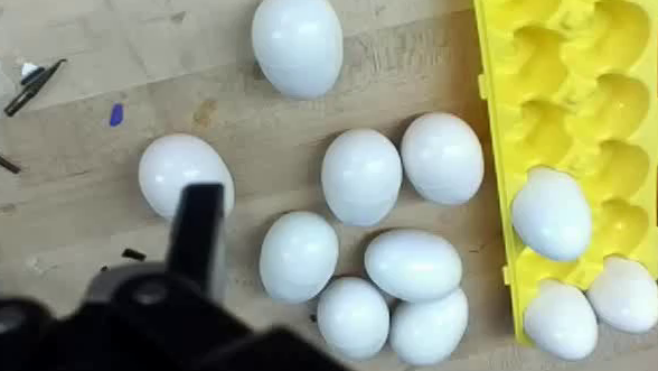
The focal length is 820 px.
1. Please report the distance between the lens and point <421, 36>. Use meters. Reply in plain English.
From where the picture was taken, point <421, 36> is about 0.453 meters away.
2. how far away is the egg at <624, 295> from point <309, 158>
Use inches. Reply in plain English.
The estimated distance from the egg at <624, 295> to point <309, 158> is 9.0 inches.
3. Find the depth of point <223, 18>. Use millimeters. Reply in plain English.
Relative to the camera, point <223, 18> sits at a depth of 421 millimeters.
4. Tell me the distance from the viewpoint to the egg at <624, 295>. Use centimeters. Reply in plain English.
The egg at <624, 295> is at a depth of 54.4 centimeters.
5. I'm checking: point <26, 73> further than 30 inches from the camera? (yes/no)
no
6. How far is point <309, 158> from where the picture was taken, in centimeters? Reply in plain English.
The camera is separated from point <309, 158> by 48.3 centimeters.
